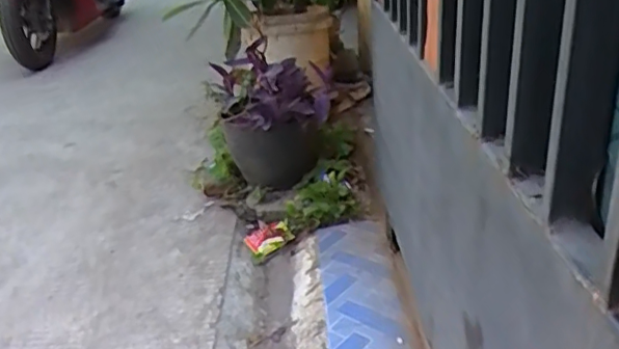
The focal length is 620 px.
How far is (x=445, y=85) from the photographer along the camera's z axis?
781mm

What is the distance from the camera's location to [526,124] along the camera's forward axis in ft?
1.773

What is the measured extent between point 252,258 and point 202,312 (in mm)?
237

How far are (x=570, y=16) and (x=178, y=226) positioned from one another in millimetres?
1380

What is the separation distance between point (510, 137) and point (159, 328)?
918mm

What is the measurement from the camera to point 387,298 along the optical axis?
132.5cm

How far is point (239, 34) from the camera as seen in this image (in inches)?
73.20

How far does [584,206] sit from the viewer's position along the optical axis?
47.1 cm

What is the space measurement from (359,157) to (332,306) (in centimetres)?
73.6

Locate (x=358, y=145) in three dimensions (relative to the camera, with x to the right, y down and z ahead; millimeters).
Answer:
(160, -92, 2022)

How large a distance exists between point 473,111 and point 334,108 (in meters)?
1.518

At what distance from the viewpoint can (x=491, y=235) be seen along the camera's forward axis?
648mm

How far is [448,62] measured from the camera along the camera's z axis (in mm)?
750

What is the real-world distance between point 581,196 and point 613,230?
0.091 metres

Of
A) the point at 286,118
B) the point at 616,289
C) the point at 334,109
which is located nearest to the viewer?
the point at 616,289

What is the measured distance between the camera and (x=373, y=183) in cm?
178.6

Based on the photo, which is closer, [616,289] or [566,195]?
[616,289]

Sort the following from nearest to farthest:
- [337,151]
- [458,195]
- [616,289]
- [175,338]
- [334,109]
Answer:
1. [616,289]
2. [458,195]
3. [175,338]
4. [337,151]
5. [334,109]

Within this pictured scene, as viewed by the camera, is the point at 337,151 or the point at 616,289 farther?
the point at 337,151

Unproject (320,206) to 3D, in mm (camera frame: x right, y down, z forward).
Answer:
(27, 79, 1564)

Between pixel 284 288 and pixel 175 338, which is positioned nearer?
pixel 175 338

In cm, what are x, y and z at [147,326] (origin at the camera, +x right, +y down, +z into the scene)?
(-33.1, 31.2, 128.1)

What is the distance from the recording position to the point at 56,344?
127.6cm
